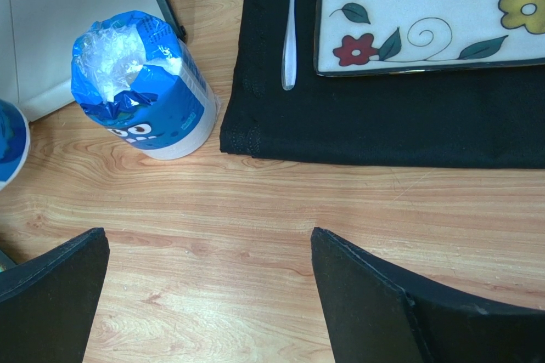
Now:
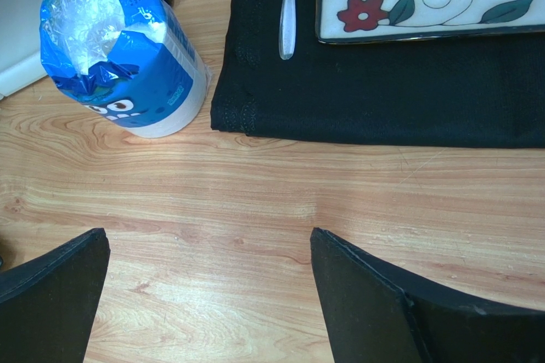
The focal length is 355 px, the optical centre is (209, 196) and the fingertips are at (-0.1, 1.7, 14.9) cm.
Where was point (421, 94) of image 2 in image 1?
[409, 120]
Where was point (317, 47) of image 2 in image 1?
[315, 79]
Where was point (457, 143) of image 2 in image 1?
[443, 164]
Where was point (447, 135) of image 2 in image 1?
[434, 156]
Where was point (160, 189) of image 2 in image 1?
[172, 206]
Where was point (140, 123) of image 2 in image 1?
[156, 145]
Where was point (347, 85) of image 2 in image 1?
[342, 112]
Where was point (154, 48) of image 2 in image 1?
[171, 80]
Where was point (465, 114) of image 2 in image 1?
[449, 138]
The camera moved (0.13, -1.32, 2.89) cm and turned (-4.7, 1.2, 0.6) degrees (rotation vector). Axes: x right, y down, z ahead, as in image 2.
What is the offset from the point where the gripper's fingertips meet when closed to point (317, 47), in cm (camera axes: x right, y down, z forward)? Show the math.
Match in image 1: (315, 79)
Lens distortion: small
Corrected for the turn = (315, 79) rotated by (4.7, -1.2, -0.6) degrees = (309, 45)
Parallax in x = 309 - 317 = -8 px, too small to triangulate
Depth by eye ≈ 32.2 cm
Right of the camera = (x - centre x) * depth / focal length = (317 - 209) * 32.2 / 355 = 9.8 cm
Down from the camera = (y - centre y) * depth / focal length = (47 - 196) * 32.2 / 355 = -13.5 cm
Offset = (right, down, depth) - fingertips = (9.8, -13.5, 32.2) - (-0.1, 1.7, 14.9) = (9.9, -15.2, 17.3) cm
Between the fingers? no
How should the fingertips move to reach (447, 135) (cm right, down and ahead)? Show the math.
Match in image 1: (434, 156)
Lens distortion: small
Corrected for the turn = (434, 156) rotated by (4.7, -1.2, -0.6) degrees = (426, 125)
Parallax in x = 426 - 447 = -21 px
Pixels from centre = 426 - 209 = 217 px
Depth = (focal length * move right - pixels from centre * move ahead) / parallax = (355 * 0.13 - 217 * 2.89) / (-21) = (46.15 - 627.13) / (-21) = -580.98 / (-21) = 27.7 cm
Right of the camera ≈ 18.8 cm
Down from the camera ≈ -4.8 cm
Offset = (right, down, depth) - fingertips = (18.8, -4.8, 27.7) - (-0.1, 1.7, 14.9) = (18.9, -6.5, 12.8) cm
Between the fingers? no
